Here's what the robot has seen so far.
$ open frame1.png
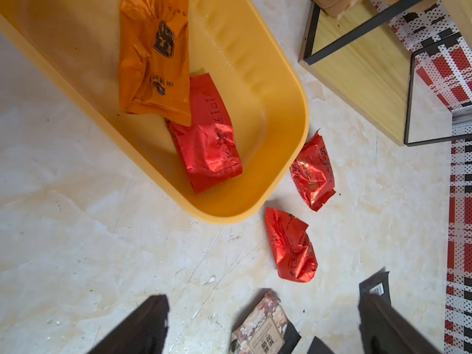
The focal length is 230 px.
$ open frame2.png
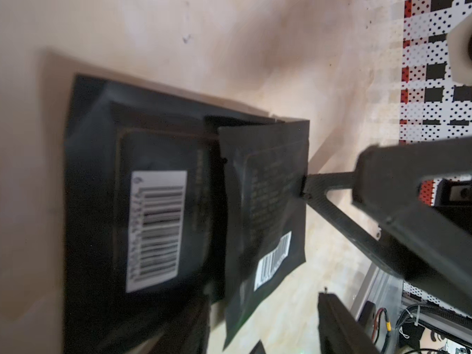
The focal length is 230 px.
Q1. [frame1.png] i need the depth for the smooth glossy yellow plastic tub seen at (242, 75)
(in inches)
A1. 10.5

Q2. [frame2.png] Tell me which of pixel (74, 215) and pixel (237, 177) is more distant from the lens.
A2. pixel (237, 177)

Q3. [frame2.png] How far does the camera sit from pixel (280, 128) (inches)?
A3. 4.3

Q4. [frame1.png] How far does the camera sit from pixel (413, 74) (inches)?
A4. 18.0

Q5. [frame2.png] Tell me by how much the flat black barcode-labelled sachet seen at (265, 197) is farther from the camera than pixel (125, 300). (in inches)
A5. 1.3

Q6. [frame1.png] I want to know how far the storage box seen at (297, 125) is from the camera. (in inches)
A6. 9.5

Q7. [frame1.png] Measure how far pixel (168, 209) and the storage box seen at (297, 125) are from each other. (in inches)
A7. 6.0

